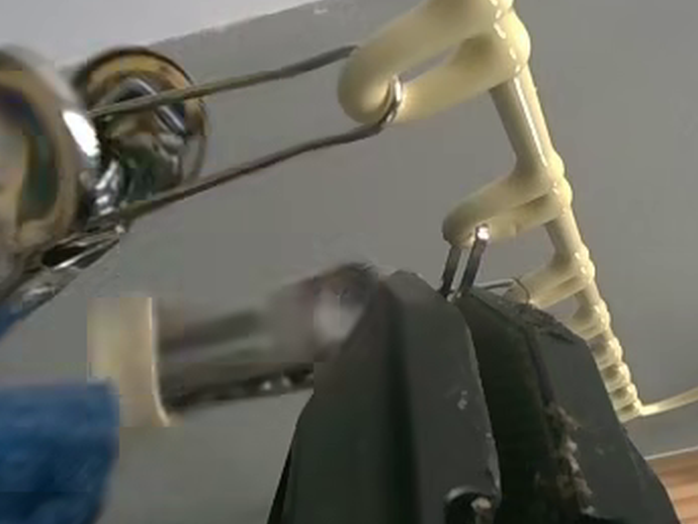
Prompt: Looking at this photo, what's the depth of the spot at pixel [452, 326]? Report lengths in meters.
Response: Around 0.077m.

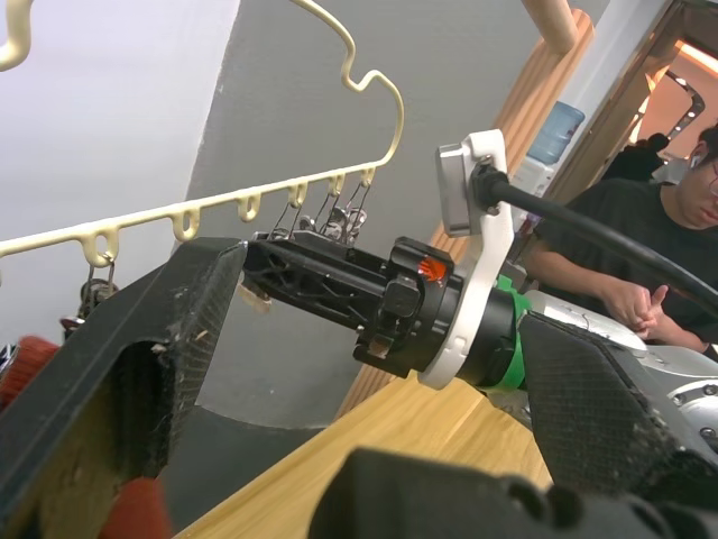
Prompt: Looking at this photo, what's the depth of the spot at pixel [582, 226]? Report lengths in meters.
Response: Around 0.150m.

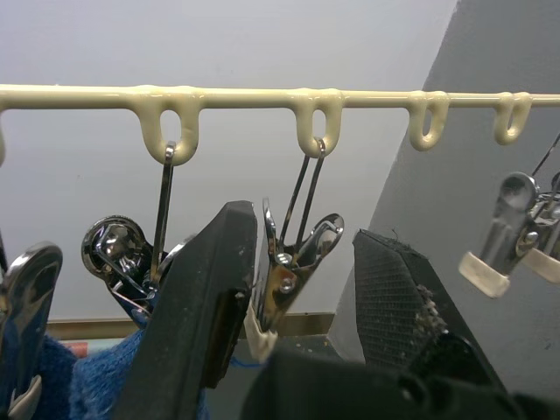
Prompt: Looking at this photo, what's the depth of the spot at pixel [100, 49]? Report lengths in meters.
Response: Around 0.607m.

